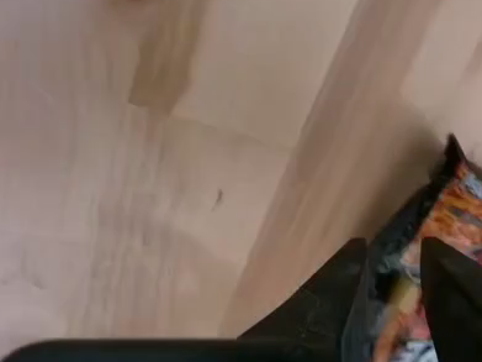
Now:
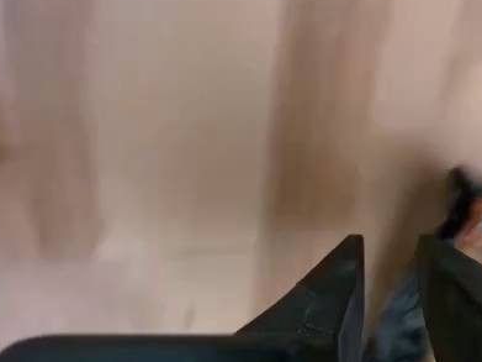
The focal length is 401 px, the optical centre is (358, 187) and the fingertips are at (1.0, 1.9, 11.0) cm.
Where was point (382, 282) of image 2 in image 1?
[371, 220]
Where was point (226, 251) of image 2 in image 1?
[268, 147]
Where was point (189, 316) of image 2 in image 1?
[219, 196]
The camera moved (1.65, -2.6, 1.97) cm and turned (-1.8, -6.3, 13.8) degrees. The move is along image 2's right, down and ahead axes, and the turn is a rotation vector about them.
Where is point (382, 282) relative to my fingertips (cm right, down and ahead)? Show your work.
Match in image 1: (371, 220)
Lens distortion: small
With the camera's turn undone = (371, 220) rotated by (1.8, 6.3, -13.8) degrees = (421, 198)
Shift in y = 198 - 282 = -84 px
Pixels from centre = 198 - 187 = 11 px
Depth = (focal length * move down - pixels from centre * move ahead) / shift = (401 * (-2.6) - 11 * 1.97) / (-84) = (-1042.6 - 21.67) / (-84) = -1064.27 / (-84) = 12.7 cm
Right of the camera = (x - centre x) * depth / focal length = (382 - 358) * 12.7 / 401 = 0.8 cm
Down from the camera = (y - centre y) * depth / focal length = (282 - 187) * 12.7 / 401 = 3.0 cm
From the fingertips = (right, down, depth) - fingertips = (0.8, 3.0, 12.7) - (1.0, 1.9, 11.0) = (-0.2, 1.1, 1.7) cm
Would closing now pinch that exact spot? maybe
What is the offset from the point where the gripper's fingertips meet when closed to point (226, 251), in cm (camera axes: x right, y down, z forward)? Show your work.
Match in image 1: (268, 147)
Lens distortion: small
With the camera's turn undone = (268, 147) rotated by (1.8, 6.3, -13.8) degrees = (305, 152)
Shift in y = 152 - 251 = -99 px
Pixels from centre = 152 - 187 = -35 px
Depth = (focal length * move down - pixels from centre * move ahead) / shift = (401 * (-2.6) - (-35) * 1.97) / (-99) = (-1042.6 - (-68.95)) / (-99) = -973.65 / (-99) = 9.8 cm
Right of the camera = (x - centre x) * depth / focal length = (226 - 358) * 9.8 / 401 = -3.2 cm
Down from the camera = (y - centre y) * depth / focal length = (251 - 187) * 9.8 / 401 = 1.6 cm
From the fingertips = (right, down, depth) - fingertips = (-3.2, 1.6, 9.8) - (1.0, 1.9, 11.0) = (-4.2, -0.3, -1.2) cm
Would closing now pinch that exact spot? maybe
